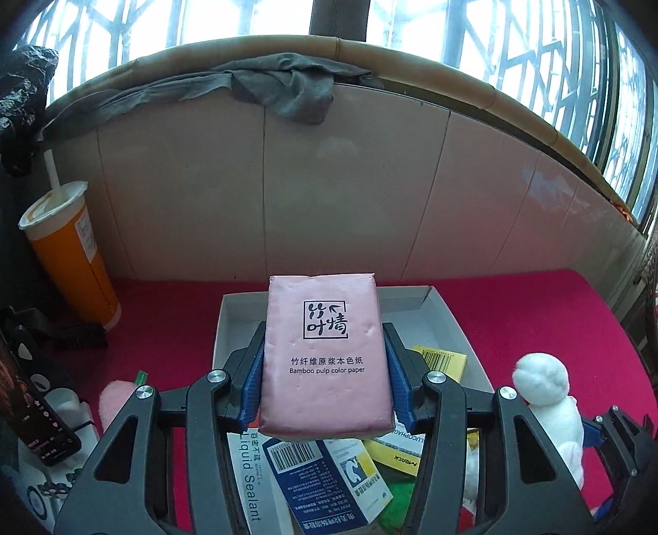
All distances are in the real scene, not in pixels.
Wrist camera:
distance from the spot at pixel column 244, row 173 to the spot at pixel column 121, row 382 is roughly 237 mm
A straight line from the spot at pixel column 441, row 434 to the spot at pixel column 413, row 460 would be 136 mm long.
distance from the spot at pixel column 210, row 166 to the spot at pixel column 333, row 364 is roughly 228 mm
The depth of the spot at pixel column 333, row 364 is 90 mm.
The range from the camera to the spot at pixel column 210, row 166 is 224 mm.
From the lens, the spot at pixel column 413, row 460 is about 140 mm away.
